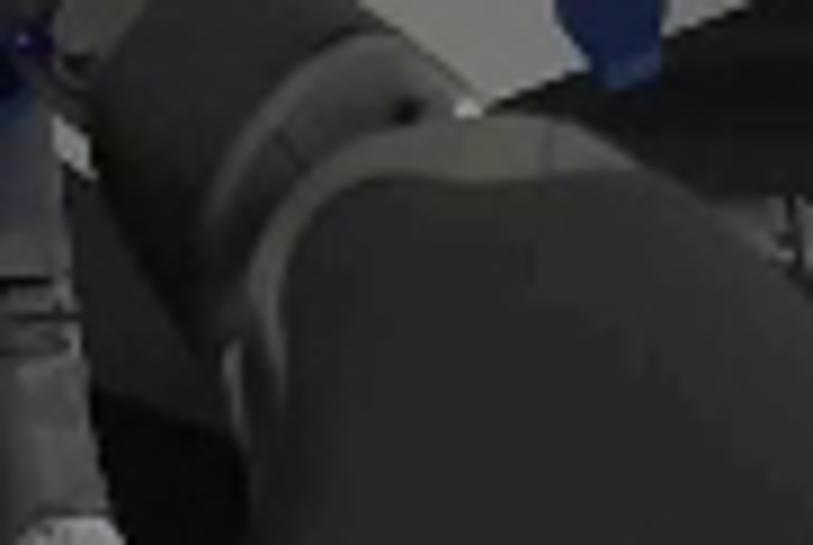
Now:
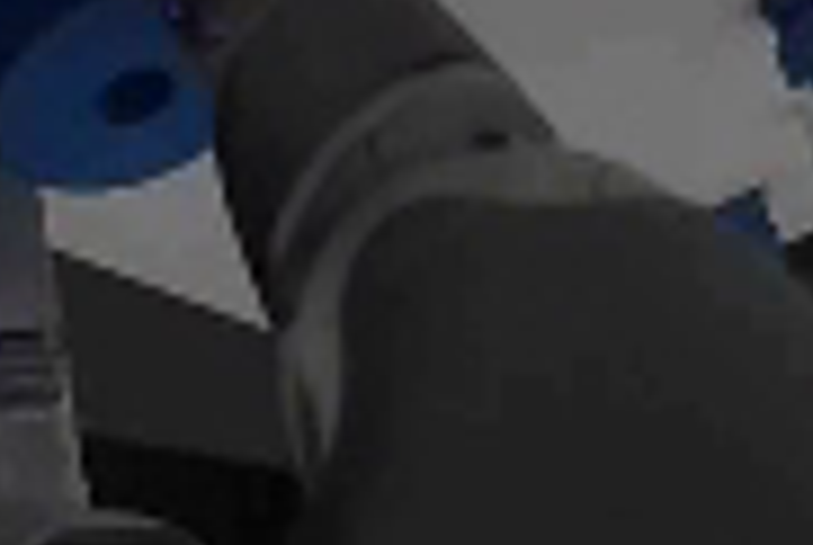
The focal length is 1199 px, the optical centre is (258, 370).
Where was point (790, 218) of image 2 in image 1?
out of view
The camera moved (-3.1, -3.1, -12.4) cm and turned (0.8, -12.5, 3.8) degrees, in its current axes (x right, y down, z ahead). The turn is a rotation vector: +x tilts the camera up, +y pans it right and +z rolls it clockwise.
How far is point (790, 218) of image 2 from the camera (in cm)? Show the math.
Same point in image 1: out of view, so can't triangulate
Estimated depth ≈ 33.8 cm
